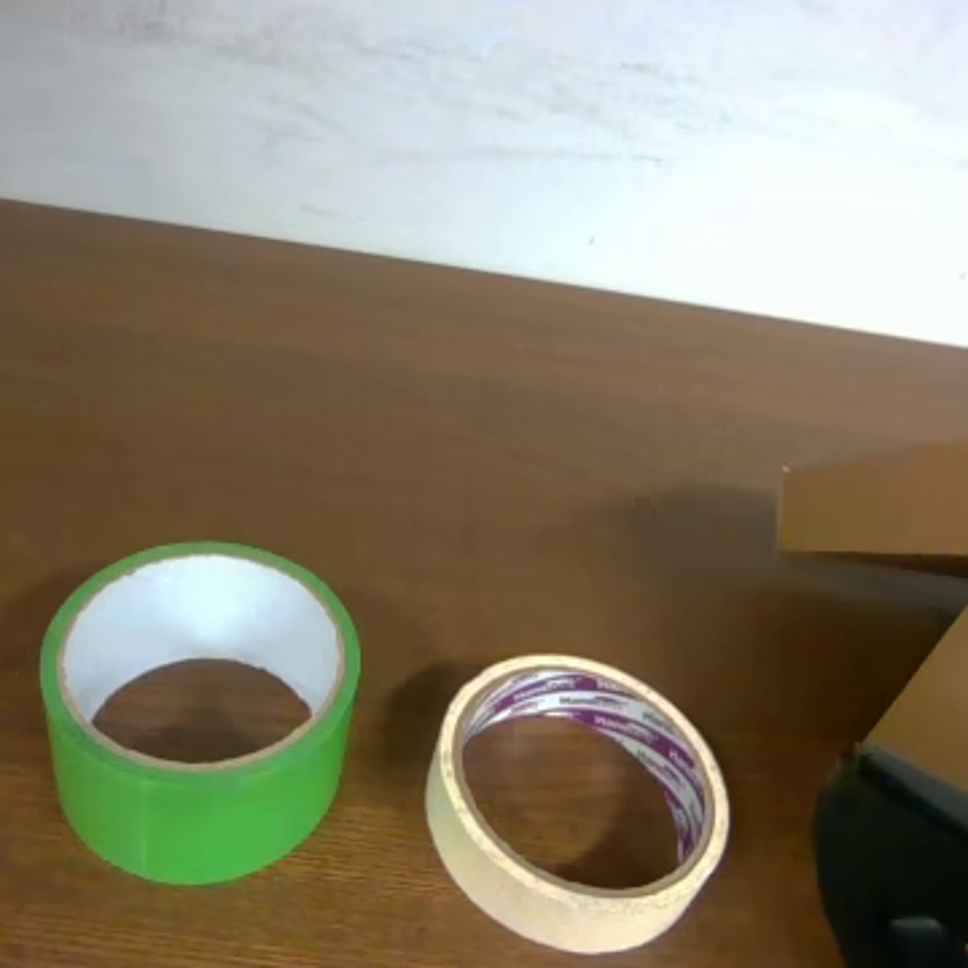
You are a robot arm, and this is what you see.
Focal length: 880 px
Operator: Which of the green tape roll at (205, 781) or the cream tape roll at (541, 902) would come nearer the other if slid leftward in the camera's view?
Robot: the cream tape roll
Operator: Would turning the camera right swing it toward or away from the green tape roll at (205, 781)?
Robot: away from
